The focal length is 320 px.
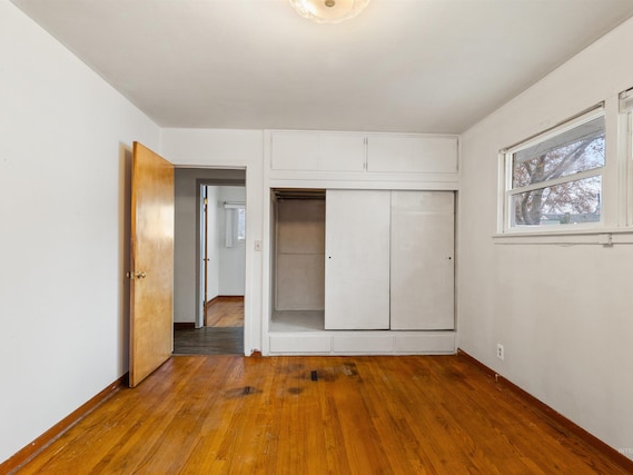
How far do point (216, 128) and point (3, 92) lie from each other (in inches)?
75.6

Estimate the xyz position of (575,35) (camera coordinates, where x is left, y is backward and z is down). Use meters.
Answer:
(-1.48, -1.81, -1.16)

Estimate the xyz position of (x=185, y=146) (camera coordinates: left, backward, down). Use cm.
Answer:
(141, -339, -98)

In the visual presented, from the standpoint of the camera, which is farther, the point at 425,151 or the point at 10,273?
the point at 425,151

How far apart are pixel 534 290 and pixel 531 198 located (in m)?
0.75

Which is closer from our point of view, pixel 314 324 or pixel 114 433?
pixel 114 433

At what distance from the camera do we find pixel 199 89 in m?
2.50

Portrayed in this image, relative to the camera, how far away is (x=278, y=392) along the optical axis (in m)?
2.57

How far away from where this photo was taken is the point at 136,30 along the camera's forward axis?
1.81m

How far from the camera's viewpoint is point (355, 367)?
3.11 meters

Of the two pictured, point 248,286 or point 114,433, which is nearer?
point 114,433

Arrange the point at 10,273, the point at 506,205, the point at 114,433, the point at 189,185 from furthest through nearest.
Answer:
the point at 189,185 > the point at 506,205 > the point at 114,433 > the point at 10,273

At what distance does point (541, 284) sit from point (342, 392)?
5.67 feet

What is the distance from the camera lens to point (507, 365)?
268 centimetres

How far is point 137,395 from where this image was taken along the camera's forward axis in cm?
251

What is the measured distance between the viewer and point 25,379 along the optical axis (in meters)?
1.71

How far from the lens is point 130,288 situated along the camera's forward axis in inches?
103

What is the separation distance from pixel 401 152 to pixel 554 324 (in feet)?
6.89

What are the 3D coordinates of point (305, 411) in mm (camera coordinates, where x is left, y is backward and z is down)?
(80, -2281, 1251)

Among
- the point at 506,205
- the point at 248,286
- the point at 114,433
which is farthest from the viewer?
the point at 248,286

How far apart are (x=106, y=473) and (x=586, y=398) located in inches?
110

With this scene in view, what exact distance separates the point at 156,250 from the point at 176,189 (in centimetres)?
173

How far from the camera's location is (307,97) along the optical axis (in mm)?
2617
